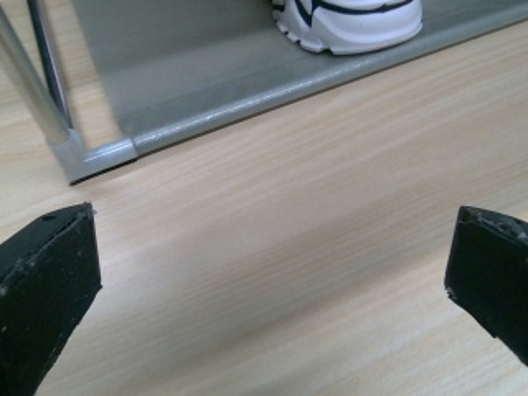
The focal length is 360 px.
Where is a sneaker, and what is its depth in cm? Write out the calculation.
Pixel: (345, 27)
Endpoints: (279, 27), (421, 27)
Size in the image = 421 - 279 = 142 px
Real size ~ 8.7 cm
Depth = focal length * real size / size in the image = 360 * 8.7 / 142 = 22.1 cm
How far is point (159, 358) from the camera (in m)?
0.137
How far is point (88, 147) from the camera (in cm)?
19.3
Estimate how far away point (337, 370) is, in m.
0.133
